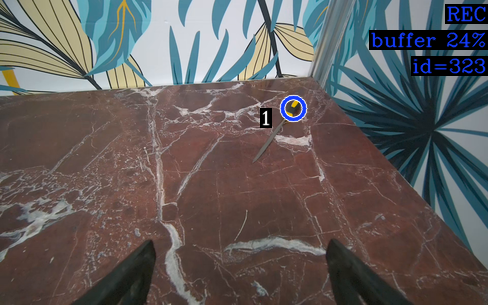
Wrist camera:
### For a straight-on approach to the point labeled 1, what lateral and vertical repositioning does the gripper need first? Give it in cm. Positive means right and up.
[+9.6, +1.2]

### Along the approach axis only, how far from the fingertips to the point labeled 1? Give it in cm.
25.3

